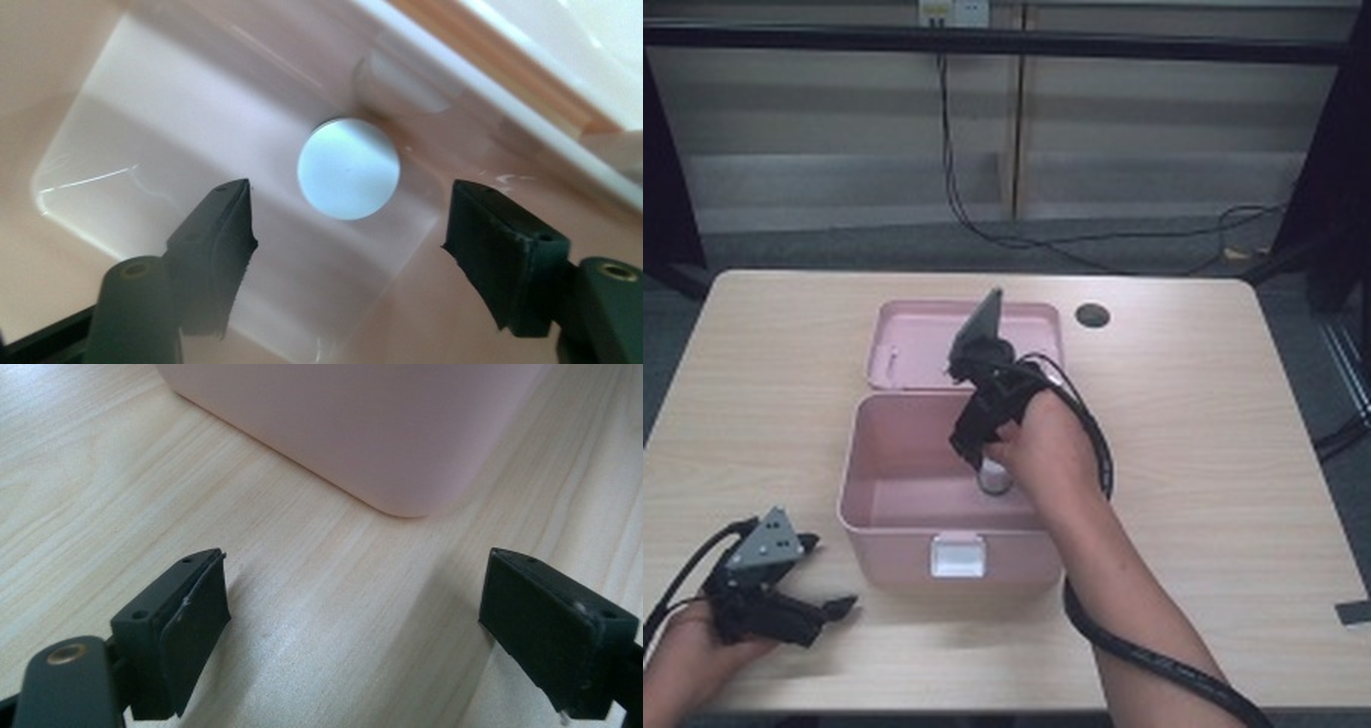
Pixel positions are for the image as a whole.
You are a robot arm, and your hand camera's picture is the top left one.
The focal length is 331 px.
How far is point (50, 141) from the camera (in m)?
0.179
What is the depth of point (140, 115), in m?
0.179
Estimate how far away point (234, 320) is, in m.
0.201
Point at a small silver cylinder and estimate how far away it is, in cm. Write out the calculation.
Position in the image: (348, 167)
Endpoints: (304, 147), (394, 192)
Size in the image = √((394 - 304)² + (192 - 147)²) = 101 px
True size ≈ 4.0 cm
Distance = focal length × true size / size in the image = 331 × 4.0 / 101 = 13.1 cm
